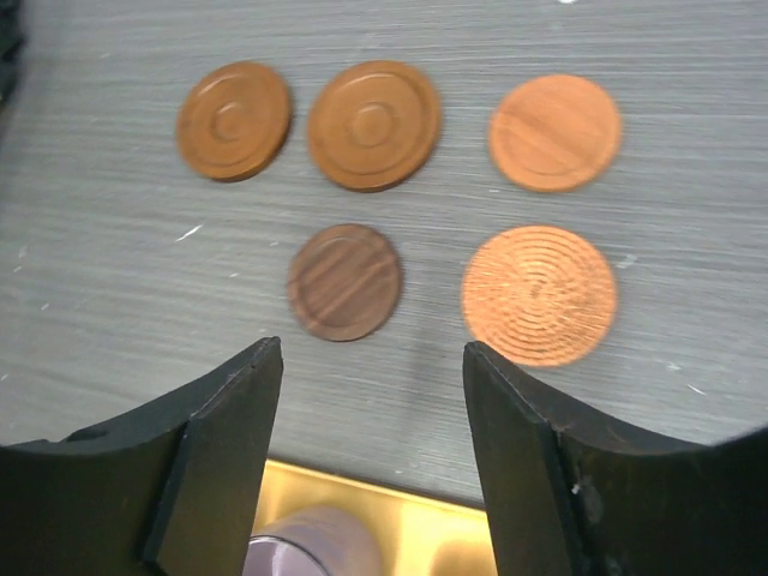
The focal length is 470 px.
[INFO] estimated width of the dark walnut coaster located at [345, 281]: 0.089 meters.
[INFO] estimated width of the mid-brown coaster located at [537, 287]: 0.098 meters.
